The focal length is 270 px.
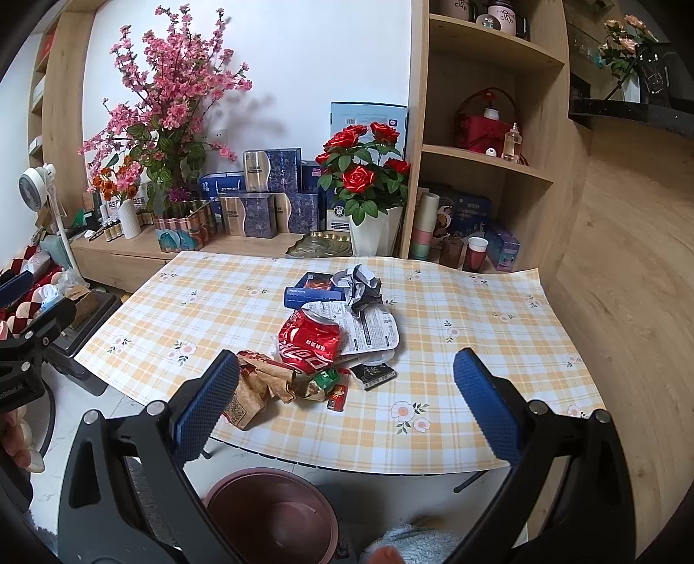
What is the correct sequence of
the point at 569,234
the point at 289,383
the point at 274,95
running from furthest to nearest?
the point at 274,95, the point at 569,234, the point at 289,383

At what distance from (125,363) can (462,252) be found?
103.7 centimetres

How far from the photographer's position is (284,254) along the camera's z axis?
883mm

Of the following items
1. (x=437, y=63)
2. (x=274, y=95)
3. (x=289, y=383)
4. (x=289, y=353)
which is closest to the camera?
(x=289, y=383)

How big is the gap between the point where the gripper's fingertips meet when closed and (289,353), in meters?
0.30

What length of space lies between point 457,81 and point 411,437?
1.07 metres

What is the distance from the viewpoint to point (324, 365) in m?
0.41

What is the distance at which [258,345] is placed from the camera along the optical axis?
1.620 feet

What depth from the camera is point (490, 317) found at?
587 mm

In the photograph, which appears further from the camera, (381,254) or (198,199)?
(198,199)

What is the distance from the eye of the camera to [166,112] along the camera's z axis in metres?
0.72

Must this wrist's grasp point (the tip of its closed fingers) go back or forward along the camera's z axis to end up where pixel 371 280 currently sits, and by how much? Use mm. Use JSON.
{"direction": "forward", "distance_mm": 293}

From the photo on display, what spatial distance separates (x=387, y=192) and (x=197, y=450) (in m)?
0.72

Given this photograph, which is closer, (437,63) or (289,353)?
(289,353)

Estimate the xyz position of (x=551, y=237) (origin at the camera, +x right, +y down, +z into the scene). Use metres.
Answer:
(0.631, -0.123, 0.640)

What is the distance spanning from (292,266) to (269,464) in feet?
2.12

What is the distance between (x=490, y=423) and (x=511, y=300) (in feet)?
2.32

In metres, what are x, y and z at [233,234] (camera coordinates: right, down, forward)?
(-0.460, -0.176, 1.005)

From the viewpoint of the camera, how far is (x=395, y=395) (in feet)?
1.35

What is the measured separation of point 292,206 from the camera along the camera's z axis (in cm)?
95.5

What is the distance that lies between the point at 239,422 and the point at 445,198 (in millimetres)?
869

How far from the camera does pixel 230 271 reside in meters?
0.72

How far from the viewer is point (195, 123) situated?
83.5cm

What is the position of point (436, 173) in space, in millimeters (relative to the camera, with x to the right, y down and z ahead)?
(339, -397, 925)

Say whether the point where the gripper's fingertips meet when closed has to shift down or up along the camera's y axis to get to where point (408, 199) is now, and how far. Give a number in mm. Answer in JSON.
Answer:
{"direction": "up", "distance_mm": 251}

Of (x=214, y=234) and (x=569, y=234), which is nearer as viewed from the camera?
(x=569, y=234)

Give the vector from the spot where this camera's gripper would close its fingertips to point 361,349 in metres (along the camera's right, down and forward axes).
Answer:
(0.023, 0.087, 0.318)
